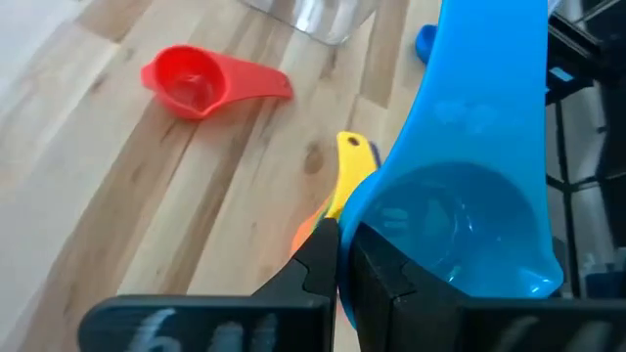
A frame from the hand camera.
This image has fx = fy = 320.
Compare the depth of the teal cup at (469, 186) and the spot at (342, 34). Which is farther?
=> spot at (342, 34)
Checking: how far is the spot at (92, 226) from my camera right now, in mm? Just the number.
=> 227
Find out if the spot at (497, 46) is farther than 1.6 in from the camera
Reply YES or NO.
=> YES.
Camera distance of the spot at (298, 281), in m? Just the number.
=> 0.063
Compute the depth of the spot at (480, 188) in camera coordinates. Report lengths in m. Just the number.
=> 0.107
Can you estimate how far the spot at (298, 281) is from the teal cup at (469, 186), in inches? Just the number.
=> 2.9
